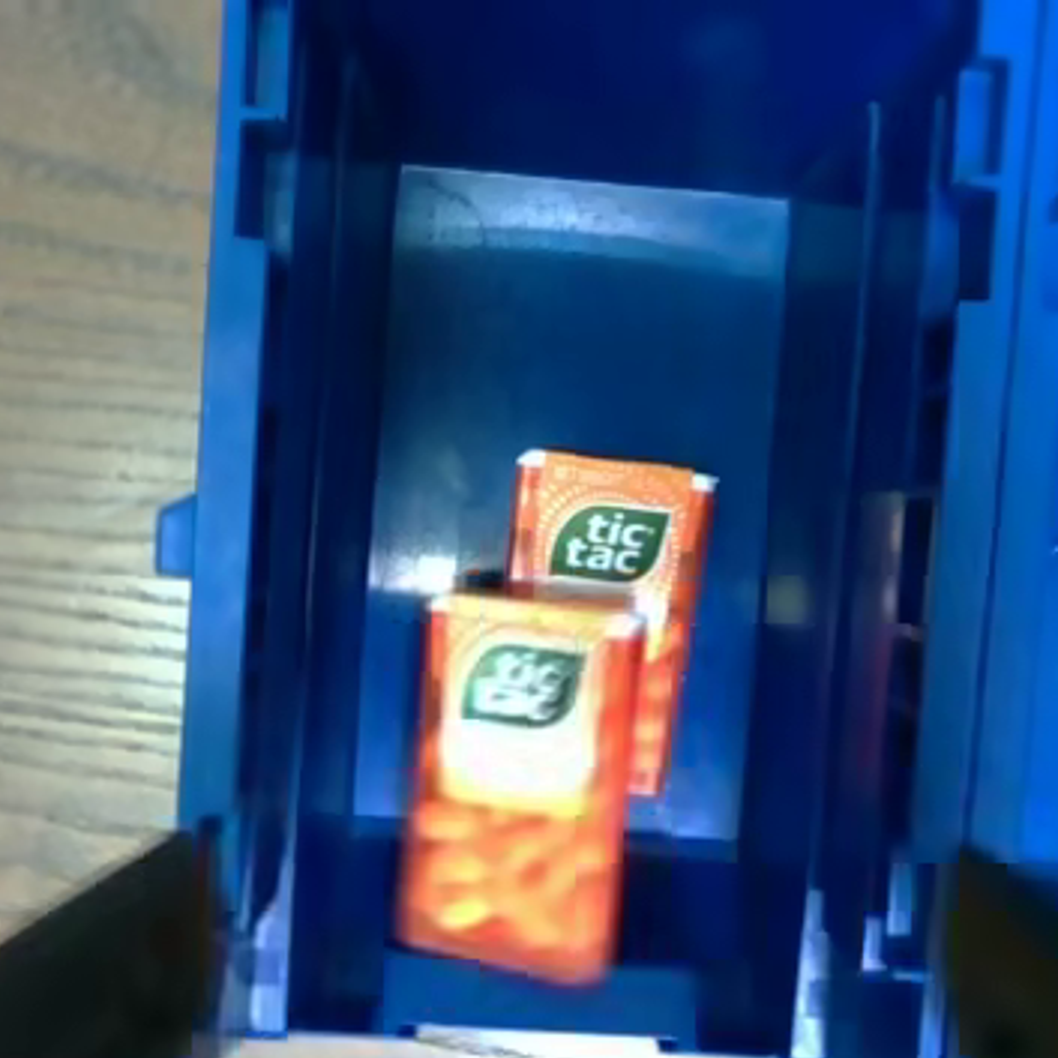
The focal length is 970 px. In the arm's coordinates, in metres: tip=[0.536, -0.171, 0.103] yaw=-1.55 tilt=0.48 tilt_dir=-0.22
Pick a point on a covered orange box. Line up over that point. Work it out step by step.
Covered orange box: at (621, 540)
Where the gripper would land: (534, 767)
Error right in the picture ≈ 0.016 m
Error up in the picture ≈ 0.037 m
Picture right, in the arm's axes = (cos(yaw), sin(yaw)) = (cos(-1.55), sin(-1.55)) = (0.021, -1.000)
Picture up, in the arm's axes = (-sin(yaw), cos(yaw)) = (1.000, 0.021)
Move = error right × picture right + error up × picture up = 0.016 × (0.021, -1.000) + 0.037 × (1.000, 0.021) = (0.037, -0.015) m
Goal = tip + move = (0.536, -0.171) + (0.037, -0.015) = (0.573, -0.186) m
Length of the move = √(0.037² + (-0.015)²) = 0.040 m
Lined up before moving (within 0.02 m)? 0.040 ≥ 0.02, so no
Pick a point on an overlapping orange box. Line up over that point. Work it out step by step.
Overlapping orange box: at (511, 786)
Where the gripper would land: (534, 767)
Error right in the picture ≈ -0.003 m
Error up in the picture ≈ -0.003 m
Picture right, in the arm's axes = (cos(yaw), sin(yaw)) = (cos(-1.55), sin(-1.55)) = (0.021, -1.000)
Picture up, in the arm's axes = (-sin(yaw), cos(yaw)) = (1.000, 0.021)
Move = error right × picture right + error up × picture up = -0.003 × (0.021, -1.000) + (-0.003) × (1.000, 0.021) = (-0.003, 0.003) m
Goal = tip + move = (0.536, -0.171) + (-0.003, 0.003) = (0.533, -0.168) m
Length of the move = √((-0.003)² + 0.003²) = 0.004 m
Lined up before moving (within 0.02 m)? 0.004 < 0.02, so yes
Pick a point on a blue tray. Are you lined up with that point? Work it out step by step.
Blue tray: at (250, 451)
Where the gripper would land: (534, 767)
Error right in the picture ≈ -0.034 m
Error up in the picture ≈ 0.046 m
Picture right, in the arm's axes = (cos(yaw), sin(yaw)) = (cos(-1.55), sin(-1.55)) = (0.021, -1.000)
Picture up, in the arm's axes = (-sin(yaw), cos(yaw)) = (1.000, 0.021)
Move = error right × picture right + error up × picture up = -0.034 × (0.021, -1.000) + 0.046 × (1.000, 0.021) = (0.045, 0.035) m
Goal = tip + move = (0.536, -0.171) + (0.045, 0.035) = (0.581, -0.136) m
Length of the move = √(0.045² + 0.035²) = 0.057 m
Lined up (within 0.02 m)? 0.057 ≥ 0.02, so no
